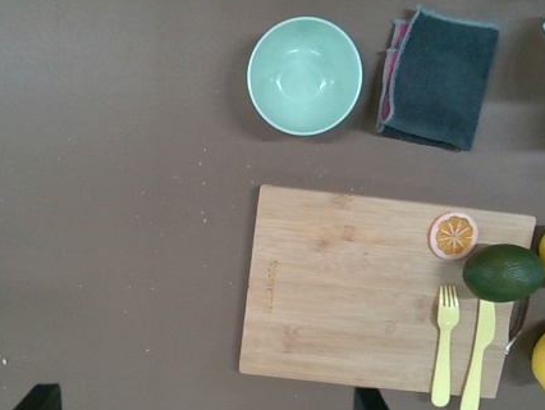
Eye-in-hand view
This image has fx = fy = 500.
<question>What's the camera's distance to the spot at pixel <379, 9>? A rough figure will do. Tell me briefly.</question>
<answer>I'd estimate 57 cm.</answer>
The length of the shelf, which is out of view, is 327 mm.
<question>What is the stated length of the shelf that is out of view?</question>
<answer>The stated length of the shelf is 327 mm.</answer>
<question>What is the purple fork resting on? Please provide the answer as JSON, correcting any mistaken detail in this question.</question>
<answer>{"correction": "The fork is pale yellow, not purple.", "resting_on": "wooden cutting board"}</answer>
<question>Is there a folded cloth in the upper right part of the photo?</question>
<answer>Yes, a folded cloth is visible in the upper right part of the photo.</answer>
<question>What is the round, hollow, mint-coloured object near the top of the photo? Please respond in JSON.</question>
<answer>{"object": "bowl"}</answer>
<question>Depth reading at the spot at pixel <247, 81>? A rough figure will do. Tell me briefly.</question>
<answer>The camera is 57 cm from the spot at pixel <247, 81>.</answer>
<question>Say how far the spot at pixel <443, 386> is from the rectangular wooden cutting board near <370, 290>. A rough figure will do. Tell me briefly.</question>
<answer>About 16 cm.</answer>
